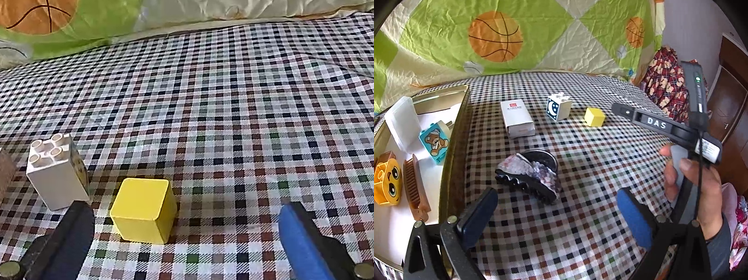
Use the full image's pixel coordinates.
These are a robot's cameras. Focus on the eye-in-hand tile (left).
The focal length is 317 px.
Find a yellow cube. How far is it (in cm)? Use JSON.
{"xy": [143, 217], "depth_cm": 15.7}
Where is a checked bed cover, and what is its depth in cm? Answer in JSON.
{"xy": [336, 180], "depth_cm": 18.2}
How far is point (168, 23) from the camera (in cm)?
38.8
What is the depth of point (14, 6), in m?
0.347
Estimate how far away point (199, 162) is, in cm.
21.7
